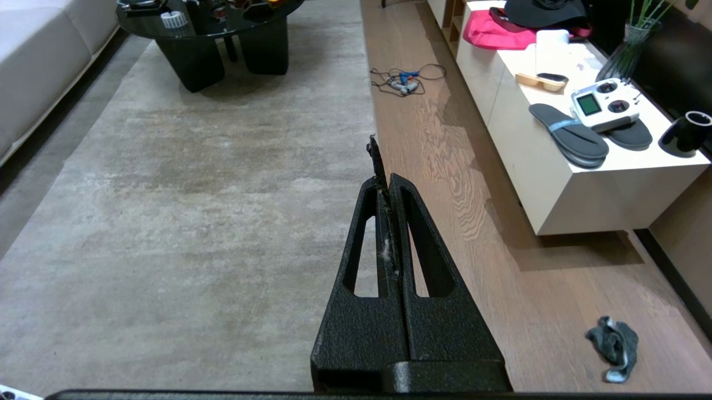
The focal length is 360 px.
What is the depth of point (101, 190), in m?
1.487
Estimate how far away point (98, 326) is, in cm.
111.6
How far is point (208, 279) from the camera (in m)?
1.213
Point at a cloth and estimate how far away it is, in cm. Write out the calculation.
Position in the image: (614, 347)
Opposite edges: (600, 354), (639, 338)
Size in the image = sqrt((639 - 600)^2 + (354 - 338)^2) = 42 px
Real size ≈ 10.9 cm
Distance = focal length * real size / size in the image = 360 * 10.9 / 42 = 93.4 cm
